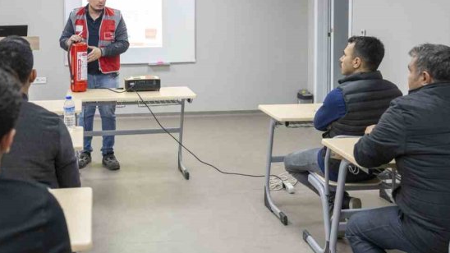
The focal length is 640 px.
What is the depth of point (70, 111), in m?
4.023
